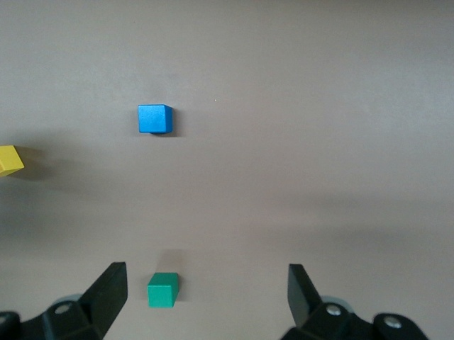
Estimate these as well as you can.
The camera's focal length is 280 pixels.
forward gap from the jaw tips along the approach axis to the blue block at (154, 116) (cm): 34
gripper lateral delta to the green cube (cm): left by 11
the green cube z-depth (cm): 54
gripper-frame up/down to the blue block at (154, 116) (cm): up by 12
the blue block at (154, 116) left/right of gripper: left
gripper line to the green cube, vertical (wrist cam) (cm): down by 21
